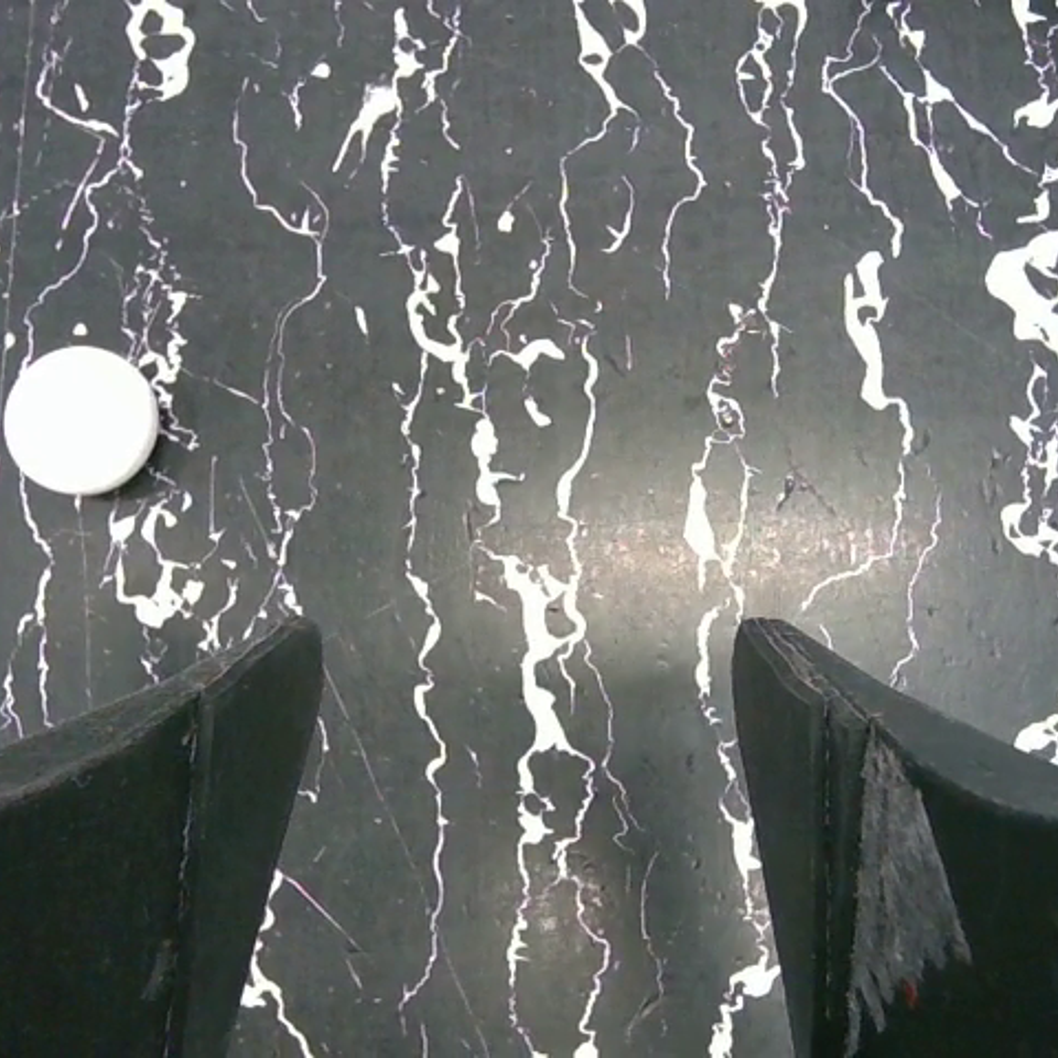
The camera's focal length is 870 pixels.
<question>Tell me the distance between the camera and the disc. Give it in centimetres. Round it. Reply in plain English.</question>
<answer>Approximately 28 centimetres.</answer>
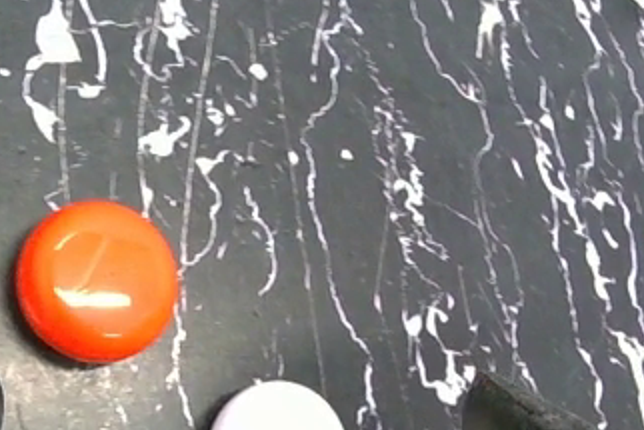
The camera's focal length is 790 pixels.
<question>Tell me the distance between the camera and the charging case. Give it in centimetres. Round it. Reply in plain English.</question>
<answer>Approximately 23 centimetres.</answer>
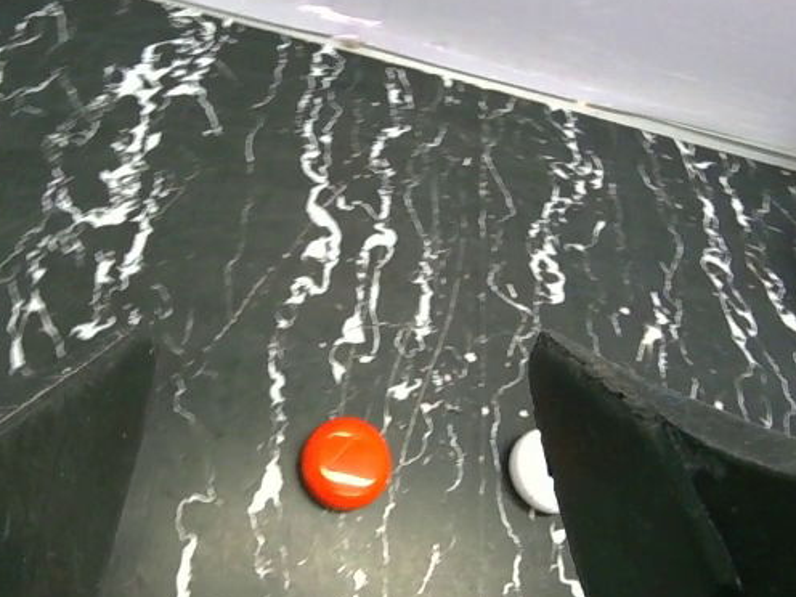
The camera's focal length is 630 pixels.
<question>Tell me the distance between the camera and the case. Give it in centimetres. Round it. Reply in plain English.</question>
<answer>Approximately 34 centimetres.</answer>
